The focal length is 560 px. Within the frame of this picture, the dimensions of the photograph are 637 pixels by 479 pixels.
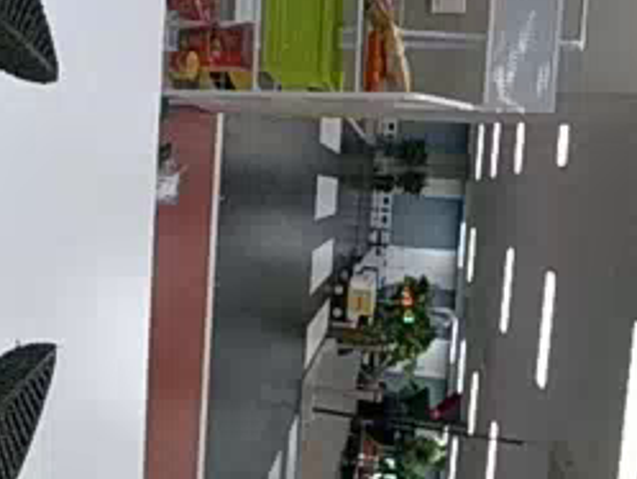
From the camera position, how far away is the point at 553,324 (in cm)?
621.0

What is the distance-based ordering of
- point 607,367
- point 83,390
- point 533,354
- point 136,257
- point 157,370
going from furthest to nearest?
point 533,354, point 607,367, point 157,370, point 136,257, point 83,390

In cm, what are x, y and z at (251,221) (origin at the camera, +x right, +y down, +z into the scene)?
(-49.9, -13.4, 408.0)

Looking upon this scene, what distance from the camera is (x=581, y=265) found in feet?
17.706

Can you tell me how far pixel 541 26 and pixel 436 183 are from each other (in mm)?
9942

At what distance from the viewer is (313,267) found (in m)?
6.916

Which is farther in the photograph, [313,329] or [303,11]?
[313,329]

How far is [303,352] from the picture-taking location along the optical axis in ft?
21.713

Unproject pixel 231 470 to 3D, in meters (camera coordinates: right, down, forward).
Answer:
(-0.638, 1.667, 4.046)

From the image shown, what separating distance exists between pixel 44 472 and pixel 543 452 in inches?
260.90

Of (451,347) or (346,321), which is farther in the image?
(451,347)

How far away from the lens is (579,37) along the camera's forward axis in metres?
1.782

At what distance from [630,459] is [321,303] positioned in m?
4.273

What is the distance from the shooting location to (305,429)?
273.22 inches

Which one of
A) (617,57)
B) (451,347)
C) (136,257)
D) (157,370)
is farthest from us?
(451,347)

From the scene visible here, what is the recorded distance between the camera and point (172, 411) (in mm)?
3113

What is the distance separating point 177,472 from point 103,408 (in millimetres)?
2944

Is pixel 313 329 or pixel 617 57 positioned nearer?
pixel 617 57

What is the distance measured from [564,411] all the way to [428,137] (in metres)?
6.815

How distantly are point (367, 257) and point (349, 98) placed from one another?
9.780 meters

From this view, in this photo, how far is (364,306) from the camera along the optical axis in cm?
914.0

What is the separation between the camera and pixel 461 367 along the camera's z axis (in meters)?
10.485

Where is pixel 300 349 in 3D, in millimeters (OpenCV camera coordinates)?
(-218, 1244, 6366)
